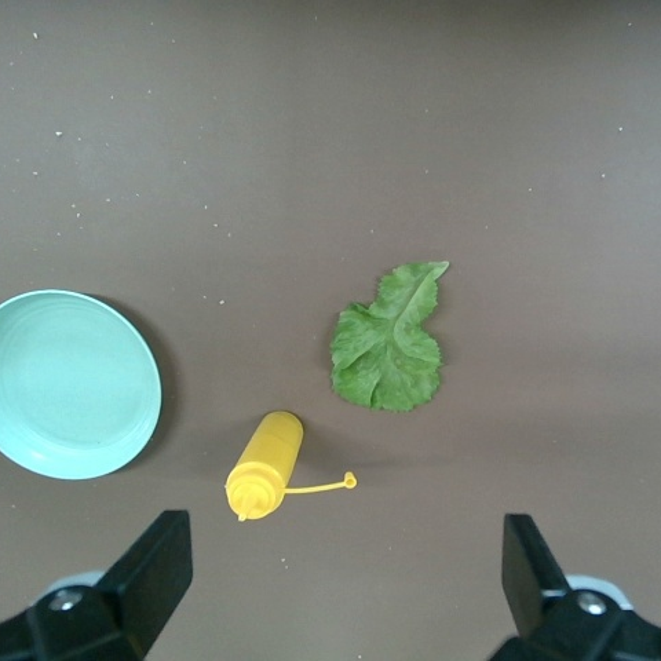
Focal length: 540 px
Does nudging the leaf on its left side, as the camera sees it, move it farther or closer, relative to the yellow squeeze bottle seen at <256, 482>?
farther
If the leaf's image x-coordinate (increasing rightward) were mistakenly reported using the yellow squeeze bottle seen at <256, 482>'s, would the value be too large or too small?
too small
